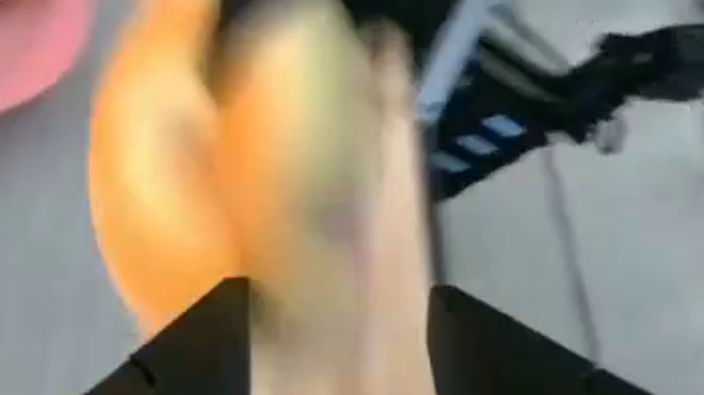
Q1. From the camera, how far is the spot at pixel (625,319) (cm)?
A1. Approx. 241.0cm

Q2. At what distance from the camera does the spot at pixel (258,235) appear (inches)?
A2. Approx. 4.2in

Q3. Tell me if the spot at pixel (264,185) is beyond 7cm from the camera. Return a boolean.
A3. True

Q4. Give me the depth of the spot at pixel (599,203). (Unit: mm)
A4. Approx. 2667mm

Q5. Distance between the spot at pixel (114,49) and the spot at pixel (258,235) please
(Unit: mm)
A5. Approx. 336mm

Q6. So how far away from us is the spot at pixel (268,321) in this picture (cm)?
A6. Approx. 10.9cm

